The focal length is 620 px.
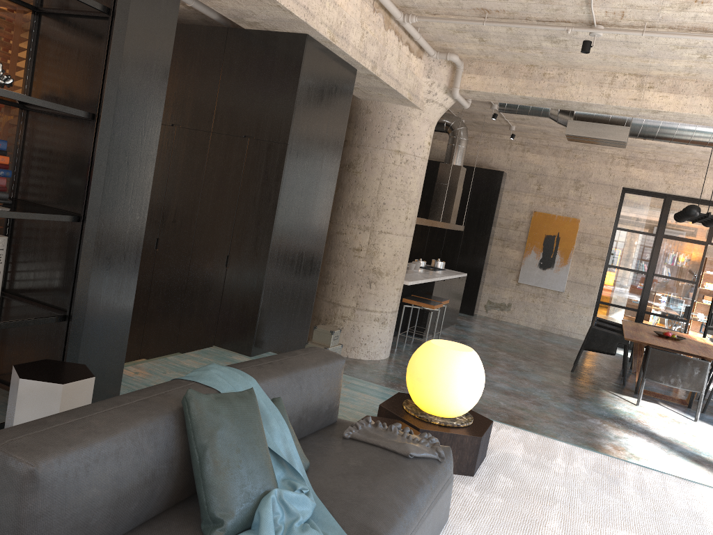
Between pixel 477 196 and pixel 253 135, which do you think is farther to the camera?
pixel 477 196

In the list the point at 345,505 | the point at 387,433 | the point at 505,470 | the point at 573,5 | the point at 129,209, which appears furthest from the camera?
the point at 573,5

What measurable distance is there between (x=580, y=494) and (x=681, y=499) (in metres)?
0.73

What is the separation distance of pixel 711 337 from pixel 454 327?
480 cm

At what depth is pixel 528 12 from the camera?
17.0 feet

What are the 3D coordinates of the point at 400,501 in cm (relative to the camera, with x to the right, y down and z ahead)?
(15, 83, 219)

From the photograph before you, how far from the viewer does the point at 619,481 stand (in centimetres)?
378

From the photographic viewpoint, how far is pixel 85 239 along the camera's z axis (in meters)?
3.10

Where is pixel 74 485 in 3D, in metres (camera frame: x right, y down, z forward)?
(-0.66, 0.51, 1.45)

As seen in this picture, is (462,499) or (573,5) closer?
(462,499)

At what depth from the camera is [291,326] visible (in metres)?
5.52

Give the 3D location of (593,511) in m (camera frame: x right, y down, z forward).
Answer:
(1.25, 1.29, 3.25)

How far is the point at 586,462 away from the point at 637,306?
360 inches

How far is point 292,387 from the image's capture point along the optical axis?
7.89ft

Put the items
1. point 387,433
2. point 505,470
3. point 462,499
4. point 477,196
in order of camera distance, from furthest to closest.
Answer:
point 477,196
point 505,470
point 462,499
point 387,433

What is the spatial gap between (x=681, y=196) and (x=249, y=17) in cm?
1009

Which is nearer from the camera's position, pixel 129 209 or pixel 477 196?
pixel 129 209

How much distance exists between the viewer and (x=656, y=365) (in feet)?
25.3

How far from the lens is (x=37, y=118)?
3301 mm

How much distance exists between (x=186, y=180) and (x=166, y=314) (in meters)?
1.16

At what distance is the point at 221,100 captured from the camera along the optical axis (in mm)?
5026

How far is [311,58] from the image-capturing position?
15.9 feet

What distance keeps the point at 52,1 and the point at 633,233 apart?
37.7 feet
